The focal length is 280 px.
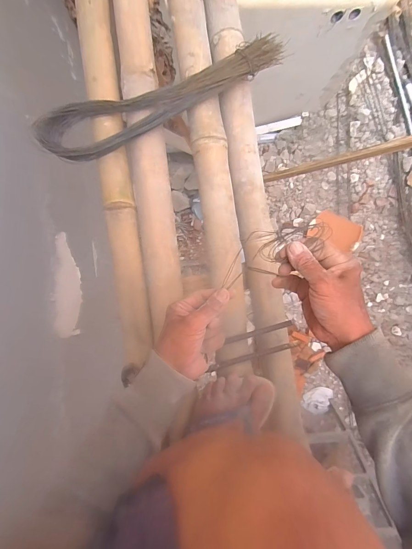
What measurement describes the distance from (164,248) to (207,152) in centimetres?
17.5

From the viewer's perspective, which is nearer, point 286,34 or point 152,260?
point 152,260

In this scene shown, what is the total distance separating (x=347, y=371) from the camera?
0.314 meters

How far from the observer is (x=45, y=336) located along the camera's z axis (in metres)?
0.844

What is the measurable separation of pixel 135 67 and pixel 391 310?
2.544 m

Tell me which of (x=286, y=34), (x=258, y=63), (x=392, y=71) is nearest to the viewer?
(x=258, y=63)

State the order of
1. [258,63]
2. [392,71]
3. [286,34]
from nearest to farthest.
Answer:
[258,63]
[286,34]
[392,71]

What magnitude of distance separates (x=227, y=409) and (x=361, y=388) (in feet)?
0.714

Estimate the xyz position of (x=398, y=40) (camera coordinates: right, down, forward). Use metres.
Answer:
(1.366, -1.666, 2.001)

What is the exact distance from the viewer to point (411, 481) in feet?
0.885

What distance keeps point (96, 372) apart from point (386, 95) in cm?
259.6

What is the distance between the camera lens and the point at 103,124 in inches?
18.52

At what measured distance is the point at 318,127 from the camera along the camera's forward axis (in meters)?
2.162

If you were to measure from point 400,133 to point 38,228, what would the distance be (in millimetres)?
2454

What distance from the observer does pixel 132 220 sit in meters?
0.494

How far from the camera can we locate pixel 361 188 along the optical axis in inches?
85.39

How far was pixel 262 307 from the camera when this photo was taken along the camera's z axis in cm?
51.6

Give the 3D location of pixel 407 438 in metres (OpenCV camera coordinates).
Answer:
(0.195, 0.159, 0.273)

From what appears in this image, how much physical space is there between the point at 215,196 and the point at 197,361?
0.889 feet

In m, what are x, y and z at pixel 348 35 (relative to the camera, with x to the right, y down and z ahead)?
(0.769, -1.288, 1.518)

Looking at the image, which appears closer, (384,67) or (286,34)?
(286,34)

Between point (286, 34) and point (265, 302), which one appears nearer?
point (265, 302)

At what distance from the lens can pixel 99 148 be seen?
0.453 meters
